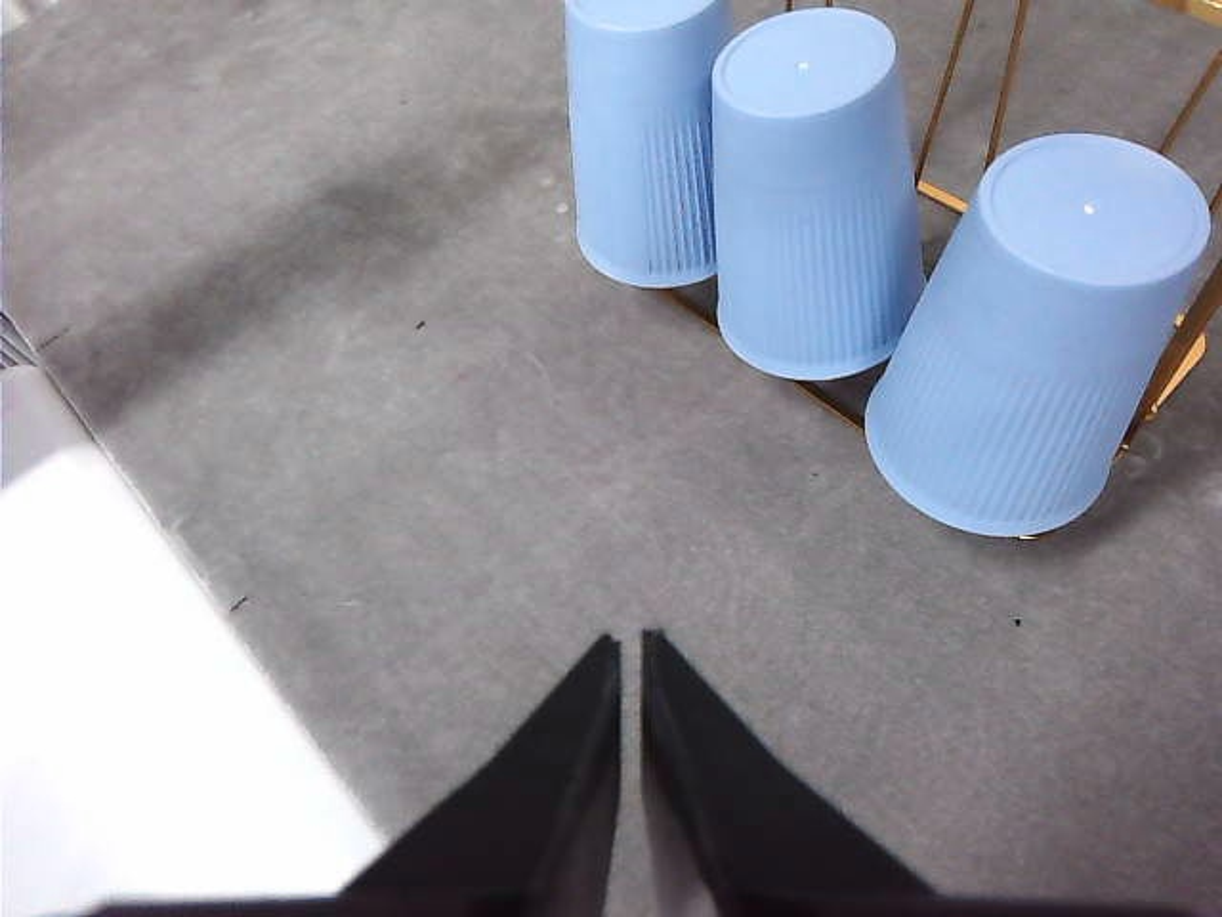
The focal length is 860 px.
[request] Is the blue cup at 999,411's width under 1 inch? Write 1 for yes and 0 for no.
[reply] 0
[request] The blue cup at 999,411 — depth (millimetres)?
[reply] The blue cup at 999,411 sits about 244 millimetres away.
